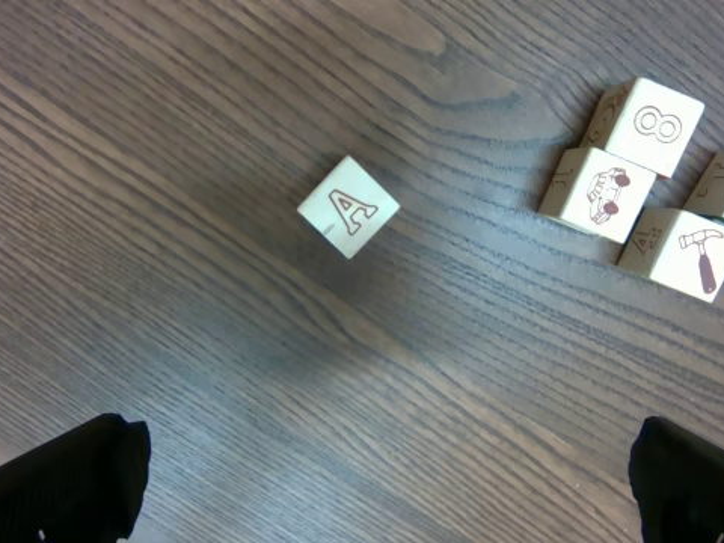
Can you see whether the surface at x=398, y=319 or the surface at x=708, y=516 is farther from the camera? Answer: Probably the surface at x=398, y=319.
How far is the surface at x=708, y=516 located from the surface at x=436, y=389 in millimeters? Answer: Just about 170 millimeters.
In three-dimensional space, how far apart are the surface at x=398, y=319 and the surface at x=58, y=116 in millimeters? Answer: I get 180 millimeters.
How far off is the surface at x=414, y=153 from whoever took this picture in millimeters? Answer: 221 millimeters.
